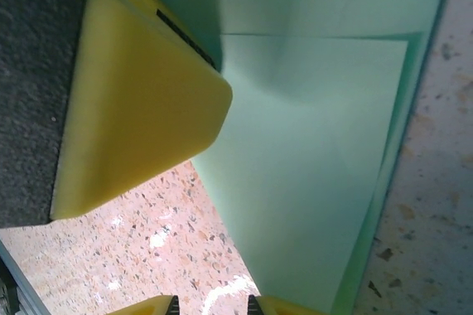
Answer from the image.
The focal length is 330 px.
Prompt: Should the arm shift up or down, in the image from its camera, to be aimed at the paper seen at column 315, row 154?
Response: Up

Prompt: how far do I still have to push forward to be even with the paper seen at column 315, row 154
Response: Approx. 0.7 cm

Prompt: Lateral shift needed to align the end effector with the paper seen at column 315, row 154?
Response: Right: 2.5 cm

